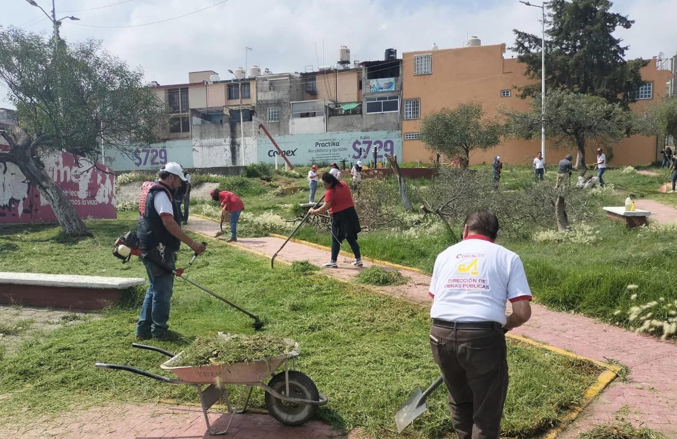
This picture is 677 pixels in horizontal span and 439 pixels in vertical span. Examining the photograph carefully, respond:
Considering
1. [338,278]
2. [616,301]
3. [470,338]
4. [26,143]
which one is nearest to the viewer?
[470,338]

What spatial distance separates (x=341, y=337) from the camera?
5606mm

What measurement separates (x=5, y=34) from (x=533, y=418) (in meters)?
16.5

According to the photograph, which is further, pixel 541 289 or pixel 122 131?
pixel 122 131

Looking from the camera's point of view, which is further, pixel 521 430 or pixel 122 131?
pixel 122 131

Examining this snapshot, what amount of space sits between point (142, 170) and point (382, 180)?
25486mm

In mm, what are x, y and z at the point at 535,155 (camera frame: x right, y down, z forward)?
(13752, -4459, 38704)

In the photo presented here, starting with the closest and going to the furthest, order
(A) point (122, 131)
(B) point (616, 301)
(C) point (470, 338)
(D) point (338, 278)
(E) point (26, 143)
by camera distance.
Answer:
1. (C) point (470, 338)
2. (B) point (616, 301)
3. (D) point (338, 278)
4. (E) point (26, 143)
5. (A) point (122, 131)

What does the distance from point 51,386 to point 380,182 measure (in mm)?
11039

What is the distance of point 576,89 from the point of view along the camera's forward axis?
1387 inches

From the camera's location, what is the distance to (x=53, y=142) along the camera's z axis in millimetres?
15416

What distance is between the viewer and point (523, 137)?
34.5 metres

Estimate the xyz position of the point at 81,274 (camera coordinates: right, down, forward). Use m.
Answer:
(-4.42, 0.94, 9.28)

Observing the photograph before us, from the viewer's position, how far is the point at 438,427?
3.65 metres

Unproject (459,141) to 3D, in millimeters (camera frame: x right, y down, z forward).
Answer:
(7760, -5001, 35444)

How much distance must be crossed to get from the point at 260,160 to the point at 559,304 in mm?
40524

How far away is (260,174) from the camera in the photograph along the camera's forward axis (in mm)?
27564

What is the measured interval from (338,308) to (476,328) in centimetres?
391

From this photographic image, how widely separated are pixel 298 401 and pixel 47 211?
1490 centimetres

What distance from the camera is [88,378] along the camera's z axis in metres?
4.68

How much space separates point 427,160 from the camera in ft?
136

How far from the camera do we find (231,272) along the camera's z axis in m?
9.07

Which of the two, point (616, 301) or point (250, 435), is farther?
point (616, 301)
